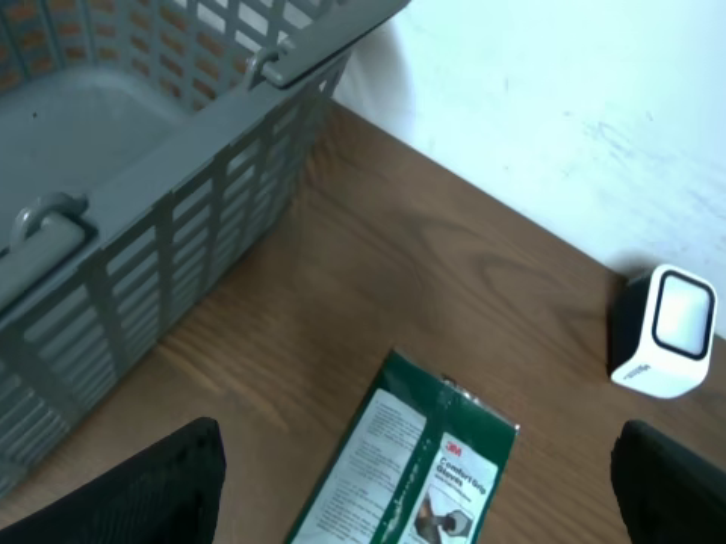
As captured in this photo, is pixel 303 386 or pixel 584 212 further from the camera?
pixel 584 212

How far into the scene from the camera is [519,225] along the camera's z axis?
583 mm

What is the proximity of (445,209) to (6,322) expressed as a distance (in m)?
0.475

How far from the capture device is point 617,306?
539 mm

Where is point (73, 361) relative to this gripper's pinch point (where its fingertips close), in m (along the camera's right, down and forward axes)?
(-0.144, 0.008, 0.149)

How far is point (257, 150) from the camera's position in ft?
0.870

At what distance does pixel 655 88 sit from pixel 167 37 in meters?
0.431

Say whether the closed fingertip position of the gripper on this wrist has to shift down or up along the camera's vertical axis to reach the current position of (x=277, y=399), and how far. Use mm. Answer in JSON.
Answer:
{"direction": "down", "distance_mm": 72}

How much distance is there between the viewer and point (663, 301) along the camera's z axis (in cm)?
47.9

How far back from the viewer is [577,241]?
586 millimetres

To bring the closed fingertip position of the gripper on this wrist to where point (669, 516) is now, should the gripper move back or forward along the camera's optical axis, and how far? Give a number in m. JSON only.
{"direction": "back", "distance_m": 0.024}

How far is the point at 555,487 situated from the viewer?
438 millimetres

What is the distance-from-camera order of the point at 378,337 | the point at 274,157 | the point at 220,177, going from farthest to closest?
the point at 378,337, the point at 274,157, the point at 220,177

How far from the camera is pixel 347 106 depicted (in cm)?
59.4

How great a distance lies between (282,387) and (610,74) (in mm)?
403

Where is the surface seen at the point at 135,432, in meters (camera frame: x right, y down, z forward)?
(-0.166, 0.118, 0.378)

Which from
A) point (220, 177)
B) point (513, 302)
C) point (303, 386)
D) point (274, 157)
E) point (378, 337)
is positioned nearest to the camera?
point (220, 177)

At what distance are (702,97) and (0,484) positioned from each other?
0.574 meters

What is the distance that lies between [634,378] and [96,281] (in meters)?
0.502

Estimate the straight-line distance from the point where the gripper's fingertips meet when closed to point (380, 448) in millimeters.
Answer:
333

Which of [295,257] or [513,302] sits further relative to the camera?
[513,302]

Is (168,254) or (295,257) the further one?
(295,257)

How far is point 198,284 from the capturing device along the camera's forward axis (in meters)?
0.350

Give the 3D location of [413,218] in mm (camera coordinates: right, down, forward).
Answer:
(57, -59, 544)

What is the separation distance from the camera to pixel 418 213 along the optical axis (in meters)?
0.549

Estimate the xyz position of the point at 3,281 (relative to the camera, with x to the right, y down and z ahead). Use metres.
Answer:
(-0.090, 0.002, 0.133)

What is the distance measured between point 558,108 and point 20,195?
479 mm
